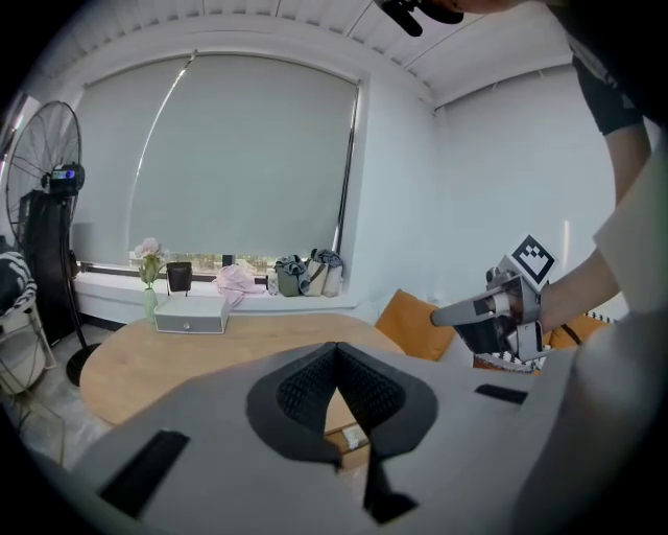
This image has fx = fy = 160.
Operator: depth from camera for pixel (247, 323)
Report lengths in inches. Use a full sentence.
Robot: The range from the camera to pixel (247, 323) is 21.3 in.
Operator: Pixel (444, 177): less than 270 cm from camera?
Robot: Yep.
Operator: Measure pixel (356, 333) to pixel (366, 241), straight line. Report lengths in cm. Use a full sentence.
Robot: Measured in 3D, the distance from pixel (356, 333) to pixel (366, 241) is 79.2 cm.
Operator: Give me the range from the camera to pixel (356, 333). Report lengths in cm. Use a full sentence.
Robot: The z-distance from the camera to pixel (356, 333) is 57.8 cm.
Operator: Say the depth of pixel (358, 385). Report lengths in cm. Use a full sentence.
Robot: Along the camera's viewing axis, pixel (358, 385) is 7.8 cm out.
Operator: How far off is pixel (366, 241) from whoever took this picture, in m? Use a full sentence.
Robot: Looking through the camera, pixel (366, 241) is about 1.204 m away.
